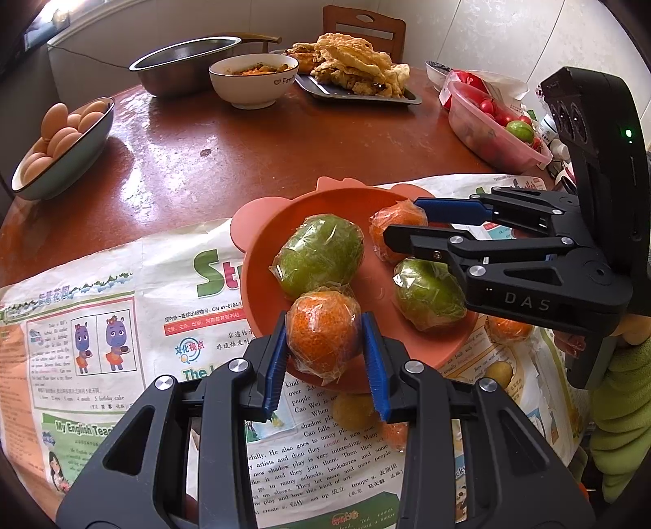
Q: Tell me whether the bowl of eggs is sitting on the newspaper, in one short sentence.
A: No, the bowl of eggs is on the bare tabletop.
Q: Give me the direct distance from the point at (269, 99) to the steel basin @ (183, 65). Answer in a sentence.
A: The steel basin @ (183, 65) lies at a distance from the point at (269, 99) of about 5.7 in.
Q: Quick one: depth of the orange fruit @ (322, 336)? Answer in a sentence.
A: Measured from the camera, the orange fruit @ (322, 336) is 3.8 in away.
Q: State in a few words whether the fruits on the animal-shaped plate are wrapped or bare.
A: Wrapped in clear plastic
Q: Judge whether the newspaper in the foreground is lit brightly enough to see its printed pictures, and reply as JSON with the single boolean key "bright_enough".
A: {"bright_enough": true}
